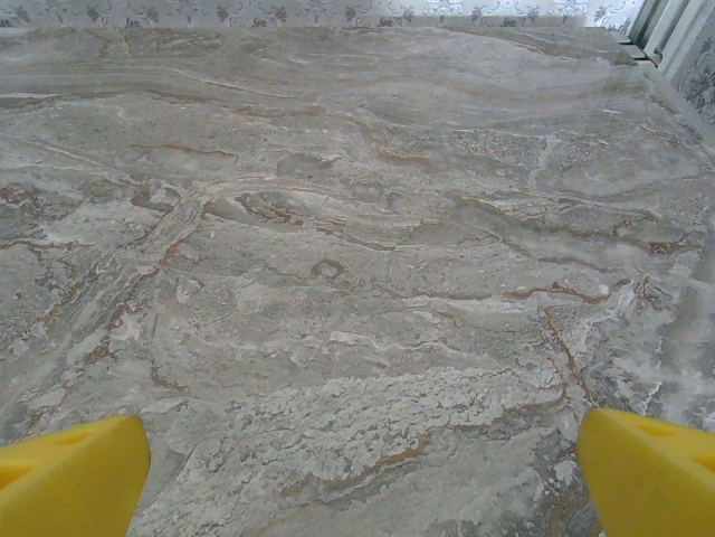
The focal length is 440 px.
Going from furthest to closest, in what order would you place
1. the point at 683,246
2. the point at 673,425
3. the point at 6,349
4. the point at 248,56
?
the point at 248,56 → the point at 683,246 → the point at 6,349 → the point at 673,425

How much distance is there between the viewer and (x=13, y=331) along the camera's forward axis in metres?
0.18

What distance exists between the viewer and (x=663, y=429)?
0.08 meters

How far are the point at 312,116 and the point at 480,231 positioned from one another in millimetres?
134

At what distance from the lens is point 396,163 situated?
0.813 ft

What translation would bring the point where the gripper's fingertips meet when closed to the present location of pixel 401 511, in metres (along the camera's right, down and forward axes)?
(0.012, 0.041, 0.044)

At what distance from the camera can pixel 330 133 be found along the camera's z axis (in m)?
0.27

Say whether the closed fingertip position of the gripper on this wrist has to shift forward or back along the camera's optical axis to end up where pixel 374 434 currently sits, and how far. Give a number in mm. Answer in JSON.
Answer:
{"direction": "forward", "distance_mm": 59}

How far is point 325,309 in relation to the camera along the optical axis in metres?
0.18

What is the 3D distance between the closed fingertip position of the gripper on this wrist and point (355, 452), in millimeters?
61

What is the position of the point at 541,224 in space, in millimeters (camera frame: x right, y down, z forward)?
(91, -22, 218)

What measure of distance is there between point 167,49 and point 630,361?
37.0 centimetres

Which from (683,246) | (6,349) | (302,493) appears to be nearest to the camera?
(302,493)

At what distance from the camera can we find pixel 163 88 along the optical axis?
300 millimetres

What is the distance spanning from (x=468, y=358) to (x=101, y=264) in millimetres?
169

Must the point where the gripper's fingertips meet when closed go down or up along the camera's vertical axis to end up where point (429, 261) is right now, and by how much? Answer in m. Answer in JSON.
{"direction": "up", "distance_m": 0.039}

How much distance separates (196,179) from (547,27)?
12.70 inches

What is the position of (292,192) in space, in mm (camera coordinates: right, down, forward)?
(-35, -40, 231)

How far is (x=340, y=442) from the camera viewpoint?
0.493 feet

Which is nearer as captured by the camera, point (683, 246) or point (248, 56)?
point (683, 246)

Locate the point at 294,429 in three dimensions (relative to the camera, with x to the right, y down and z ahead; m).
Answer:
(-0.023, 0.056, 0.153)

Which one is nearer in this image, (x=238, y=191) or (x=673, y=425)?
(x=673, y=425)

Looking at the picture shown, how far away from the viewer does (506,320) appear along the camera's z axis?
182 mm

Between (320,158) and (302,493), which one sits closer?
(302,493)

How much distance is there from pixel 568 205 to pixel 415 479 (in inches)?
6.32

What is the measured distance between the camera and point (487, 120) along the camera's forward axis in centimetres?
27.7

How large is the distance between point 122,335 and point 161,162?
11.4cm
